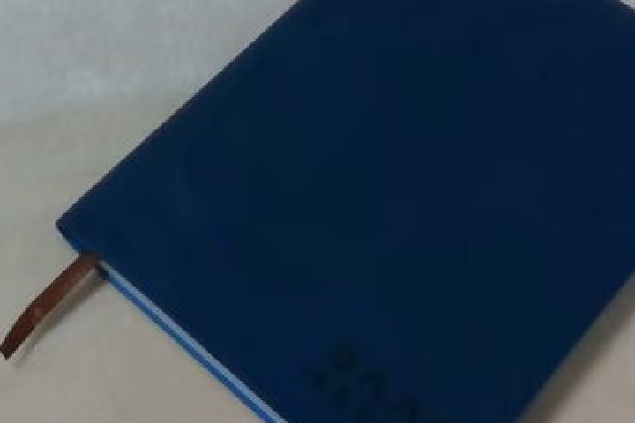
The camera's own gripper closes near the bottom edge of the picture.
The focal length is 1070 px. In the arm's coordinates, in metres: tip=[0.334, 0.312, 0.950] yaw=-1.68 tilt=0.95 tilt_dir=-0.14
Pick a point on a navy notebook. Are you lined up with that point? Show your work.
Navy notebook: pixel (406, 221)
Spot straight below the gripper: below the image
Gap right in the image ≈ 0.088 m
Gap up in the image ≈ 0.127 m
Image right, in the arm's axes = (cos(yaw), sin(yaw)) = (cos(-1.68), sin(-1.68)) = (-0.109, -0.994)
Image up, in the arm's axes = (-sin(yaw), cos(yaw)) = (0.994, -0.109)
Move = gap right × image right + gap up × image up = 0.088 × (-0.109, -0.994) + 0.127 × (0.994, -0.109) = (0.117, -0.101) m
New position = tip + move = (0.334, 0.312) + (0.117, -0.101) = (0.451, 0.211) m
Length of the move = √(0.117² + (-0.101)²) = 0.155 m
Lined up (within 0.02 m)? 0.155 ≥ 0.02, so no
